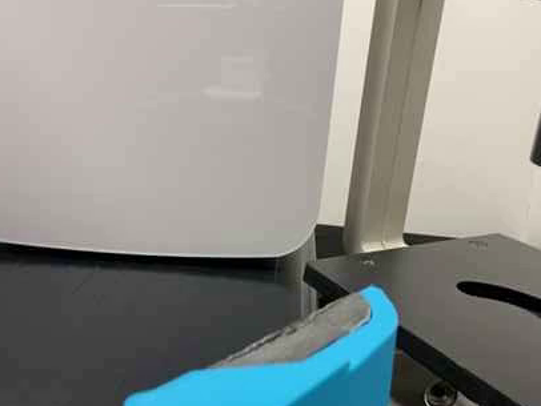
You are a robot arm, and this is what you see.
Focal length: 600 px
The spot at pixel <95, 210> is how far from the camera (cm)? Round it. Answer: ~40 centimetres
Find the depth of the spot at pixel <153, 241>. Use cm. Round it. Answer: ~41 centimetres
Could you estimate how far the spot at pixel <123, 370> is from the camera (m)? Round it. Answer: ~0.30 metres
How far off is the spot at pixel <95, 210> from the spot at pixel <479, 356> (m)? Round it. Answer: ~0.26 metres
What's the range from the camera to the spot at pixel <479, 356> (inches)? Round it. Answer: ~9 inches
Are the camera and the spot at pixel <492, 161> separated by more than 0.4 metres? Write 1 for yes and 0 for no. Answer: 1
